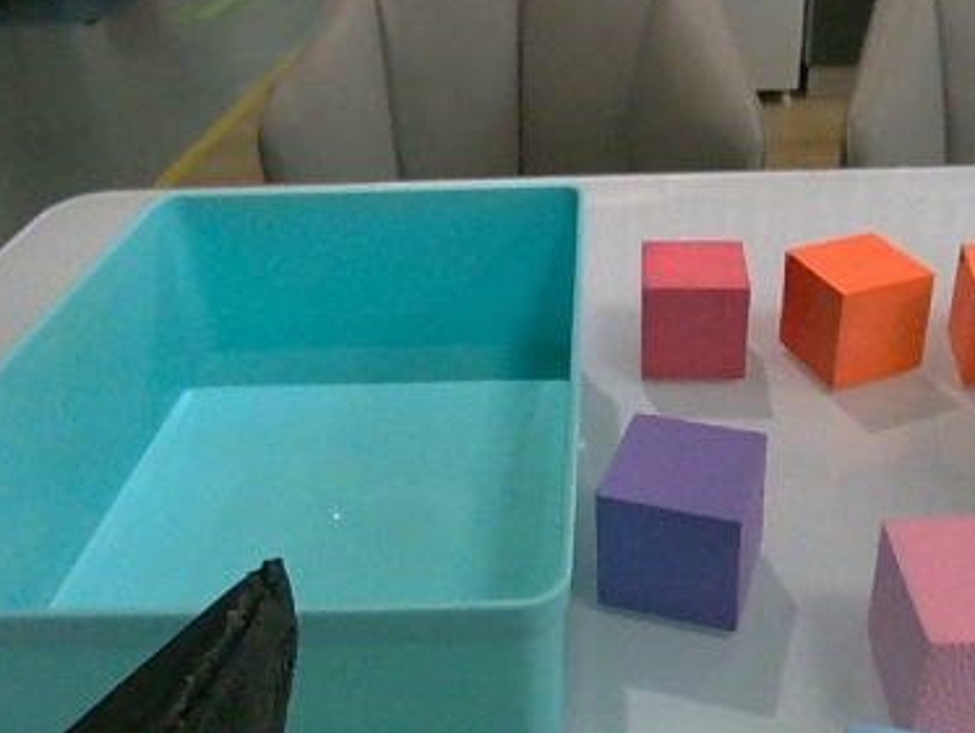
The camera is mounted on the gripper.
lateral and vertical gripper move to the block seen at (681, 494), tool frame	right by 0.024 m and down by 0.184 m
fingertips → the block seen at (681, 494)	0.302 m
